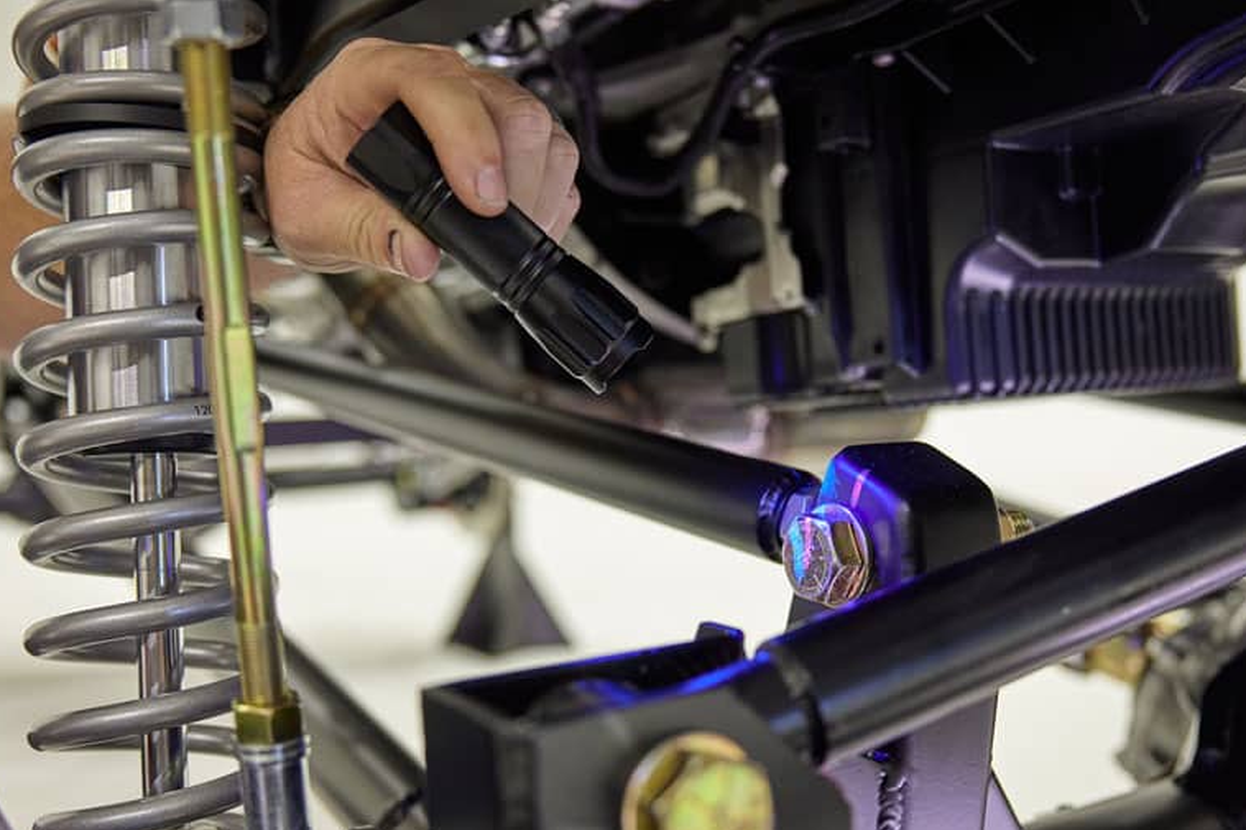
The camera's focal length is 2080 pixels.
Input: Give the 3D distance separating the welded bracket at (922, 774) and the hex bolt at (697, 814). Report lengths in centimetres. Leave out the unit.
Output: 13.2
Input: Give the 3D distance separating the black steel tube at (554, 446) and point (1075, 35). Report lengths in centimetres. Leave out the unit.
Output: 25.2
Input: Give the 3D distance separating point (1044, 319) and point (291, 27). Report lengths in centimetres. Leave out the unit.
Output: 29.0
